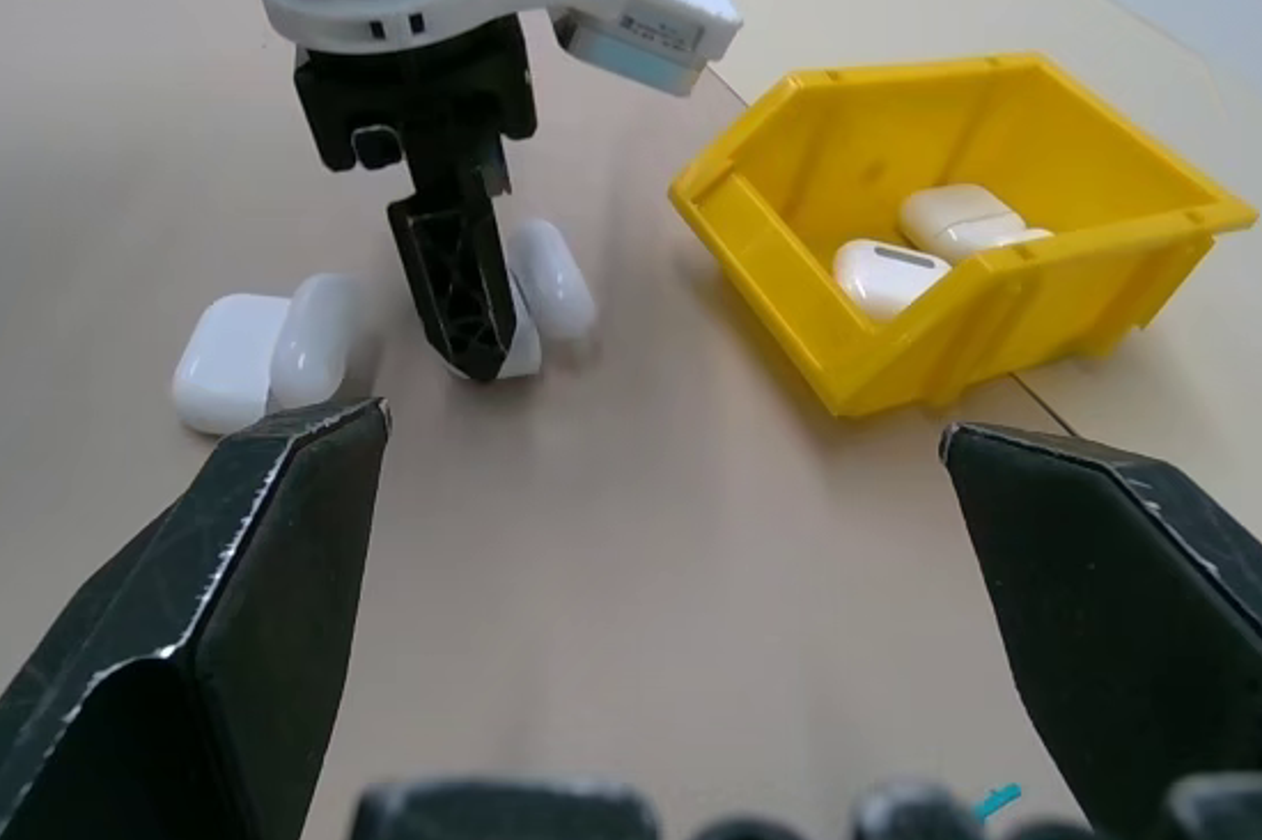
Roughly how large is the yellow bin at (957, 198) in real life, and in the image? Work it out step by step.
Real size ≈ 13.1 cm
Endpoints: (859, 69), (1074, 352)
Apparent size = √((1074 - 859)² + (352 - 69)²) = 355 px
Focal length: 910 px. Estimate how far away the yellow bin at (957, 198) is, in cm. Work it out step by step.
Depth = focal length × real size / apparent size = 910 × 13.1 / 355 = 33.6 cm
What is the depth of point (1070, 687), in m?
0.08
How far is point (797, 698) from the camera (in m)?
0.23
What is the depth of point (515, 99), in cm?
24.0
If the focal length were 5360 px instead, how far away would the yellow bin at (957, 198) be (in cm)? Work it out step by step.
Depth = focal length × real size / apparent size = 5360 × 13.1 / 355 = 197.8 cm
